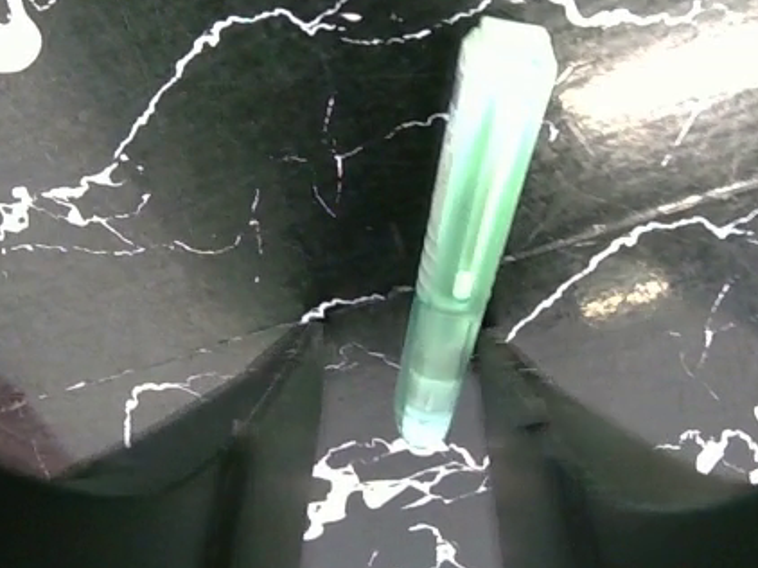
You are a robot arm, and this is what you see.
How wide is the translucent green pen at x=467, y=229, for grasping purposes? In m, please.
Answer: About 0.014 meters
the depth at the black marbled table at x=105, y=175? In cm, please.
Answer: About 13.7 centimeters
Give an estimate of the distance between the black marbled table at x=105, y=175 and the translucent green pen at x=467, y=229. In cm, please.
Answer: About 7.3 centimeters
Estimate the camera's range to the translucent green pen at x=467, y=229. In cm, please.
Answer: About 11.6 centimeters
